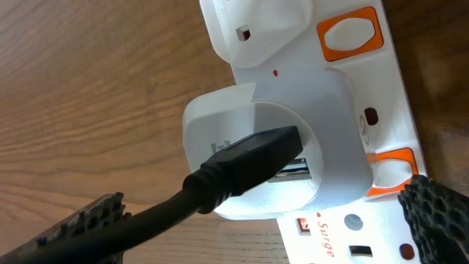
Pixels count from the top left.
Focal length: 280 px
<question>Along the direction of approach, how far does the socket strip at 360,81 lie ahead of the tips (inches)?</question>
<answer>1.0 inches</answer>
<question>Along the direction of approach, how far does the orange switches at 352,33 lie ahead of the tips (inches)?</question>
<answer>1.3 inches</answer>
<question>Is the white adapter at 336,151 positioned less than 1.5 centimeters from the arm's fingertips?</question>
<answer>nope</answer>
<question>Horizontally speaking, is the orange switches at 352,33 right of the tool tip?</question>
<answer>yep</answer>
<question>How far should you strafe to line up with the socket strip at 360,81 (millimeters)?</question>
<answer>39 millimeters to the right</answer>
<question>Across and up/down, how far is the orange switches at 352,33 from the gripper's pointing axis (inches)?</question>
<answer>1.4 inches to the right / 2.1 inches up</answer>
